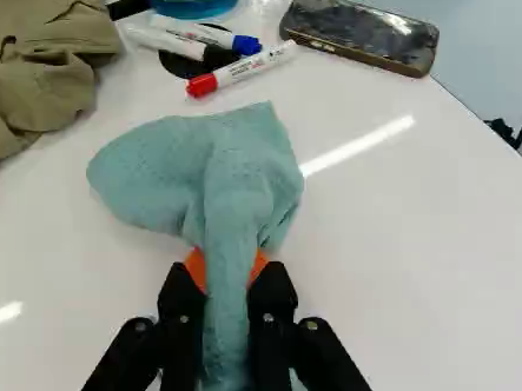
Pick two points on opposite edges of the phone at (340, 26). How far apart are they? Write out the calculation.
Actual size ≈ 16.2 cm
Edge pixels: (287, 11), (435, 54)
Size in the image = √((435 − 287)² + (54 − 11)²) = 154 px
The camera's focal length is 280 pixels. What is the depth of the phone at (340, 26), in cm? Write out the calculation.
Distance from the camera = focal length × actual size ÷ size in the image = 280 × 16.2 ÷ 154 = 29.5 cm
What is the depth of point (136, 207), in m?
0.18
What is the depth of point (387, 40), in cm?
29.3
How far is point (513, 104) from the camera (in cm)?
129.4
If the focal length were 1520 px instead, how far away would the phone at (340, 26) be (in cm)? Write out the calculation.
Distance from the camera = focal length × actual size ÷ size in the image = 1520 × 16.2 ÷ 154 = 159.9 cm
